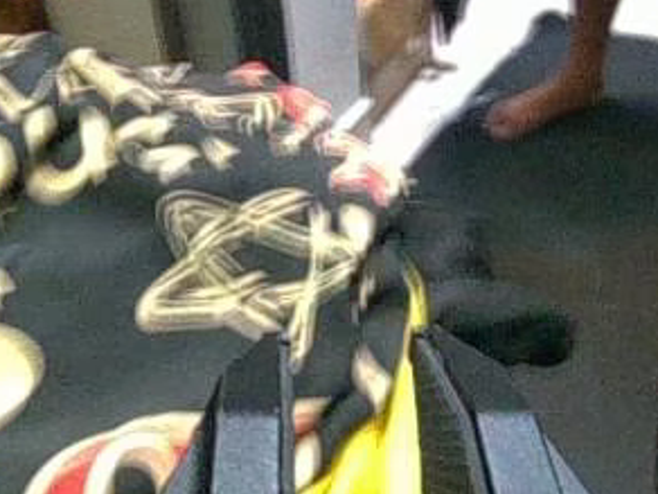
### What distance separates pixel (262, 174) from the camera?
About 0.257m.

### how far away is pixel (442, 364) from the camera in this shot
About 0.099m.

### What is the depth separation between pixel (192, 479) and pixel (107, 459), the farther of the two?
About 0.116m.

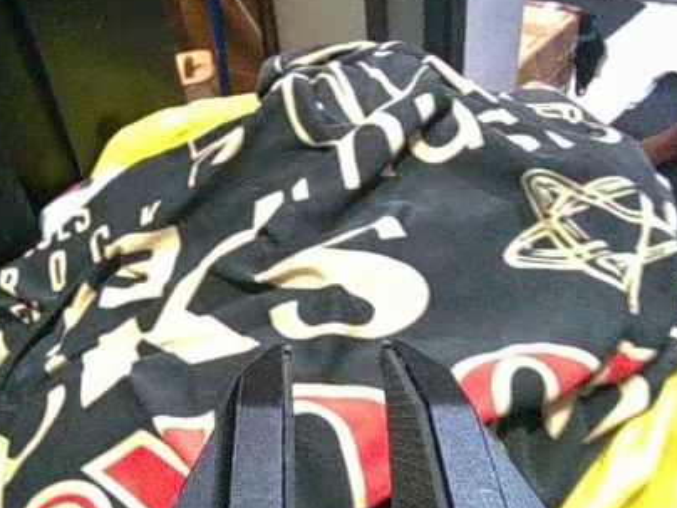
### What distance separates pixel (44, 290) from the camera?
About 0.325m.

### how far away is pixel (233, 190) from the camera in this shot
About 0.244m.

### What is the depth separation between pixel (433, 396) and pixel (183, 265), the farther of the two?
About 0.146m.

